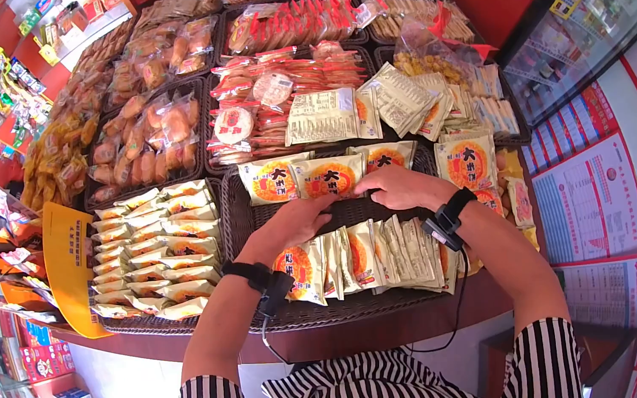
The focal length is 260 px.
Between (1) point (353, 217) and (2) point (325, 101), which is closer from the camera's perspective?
(2) point (325, 101)

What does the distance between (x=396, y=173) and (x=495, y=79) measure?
51.8 centimetres

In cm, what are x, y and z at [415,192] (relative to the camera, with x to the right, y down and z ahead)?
(13.1, -1.1, 33.7)

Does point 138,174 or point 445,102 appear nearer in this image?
point 445,102

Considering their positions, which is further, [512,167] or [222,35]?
[222,35]

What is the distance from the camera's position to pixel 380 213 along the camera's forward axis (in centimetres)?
50.2

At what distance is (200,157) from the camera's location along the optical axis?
0.494 m

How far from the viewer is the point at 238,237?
0.438 metres

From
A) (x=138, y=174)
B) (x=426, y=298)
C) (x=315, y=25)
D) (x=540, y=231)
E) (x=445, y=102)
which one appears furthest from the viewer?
(x=540, y=231)

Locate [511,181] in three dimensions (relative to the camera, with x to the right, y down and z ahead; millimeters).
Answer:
(434, -49, 471)

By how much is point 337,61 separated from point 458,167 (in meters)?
0.340

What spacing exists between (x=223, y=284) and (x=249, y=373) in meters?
1.209

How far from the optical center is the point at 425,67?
558 mm

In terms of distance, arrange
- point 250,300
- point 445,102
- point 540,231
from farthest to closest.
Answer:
point 540,231 > point 445,102 > point 250,300

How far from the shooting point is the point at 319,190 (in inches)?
18.24

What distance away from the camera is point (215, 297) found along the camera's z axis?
28.1 centimetres

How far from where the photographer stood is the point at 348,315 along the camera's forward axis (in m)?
0.389

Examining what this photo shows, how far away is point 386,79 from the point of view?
45.8 centimetres

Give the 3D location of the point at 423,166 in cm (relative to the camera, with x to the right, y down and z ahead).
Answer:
(20.1, -6.5, 47.1)

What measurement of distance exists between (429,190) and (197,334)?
0.336m

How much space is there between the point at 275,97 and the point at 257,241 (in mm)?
289

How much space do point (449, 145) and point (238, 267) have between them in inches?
16.44

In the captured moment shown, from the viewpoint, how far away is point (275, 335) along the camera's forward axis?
472mm
